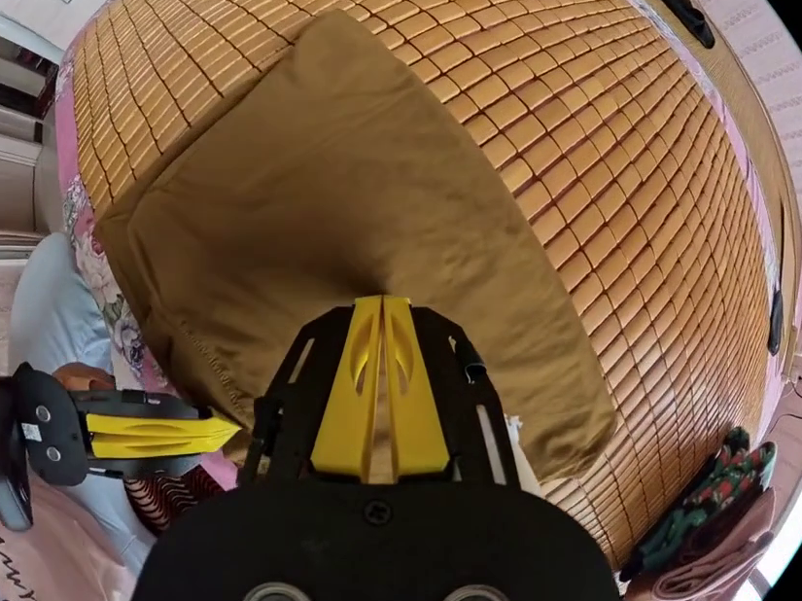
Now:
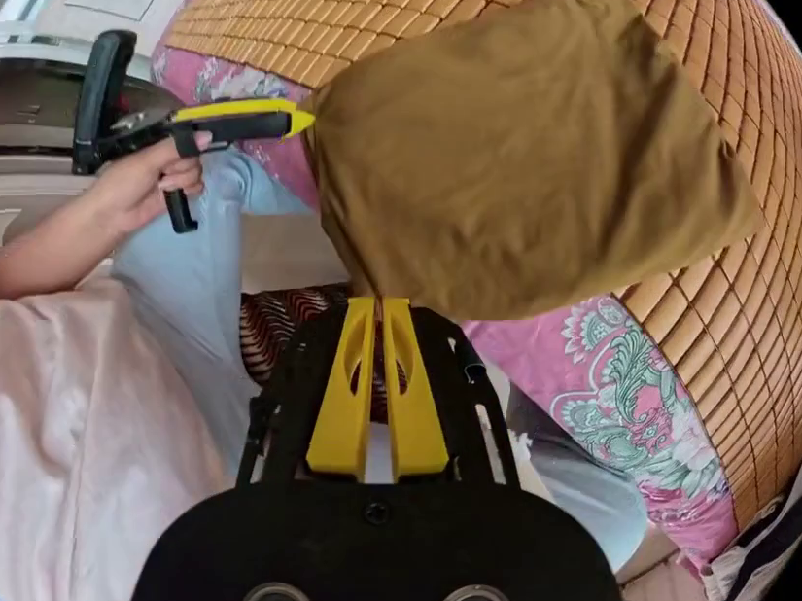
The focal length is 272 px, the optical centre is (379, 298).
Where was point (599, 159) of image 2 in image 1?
hidden
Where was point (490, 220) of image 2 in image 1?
hidden
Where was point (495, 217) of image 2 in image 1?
hidden
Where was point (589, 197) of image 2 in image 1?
hidden
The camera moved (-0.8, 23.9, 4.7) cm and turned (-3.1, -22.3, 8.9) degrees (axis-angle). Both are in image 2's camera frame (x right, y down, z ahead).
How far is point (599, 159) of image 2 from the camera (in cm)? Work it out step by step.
In image 1: hidden, so can't triangulate
Depth ≈ 13.2 cm
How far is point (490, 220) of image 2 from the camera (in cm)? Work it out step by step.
In image 1: hidden, so can't triangulate
Depth ≈ 16.4 cm
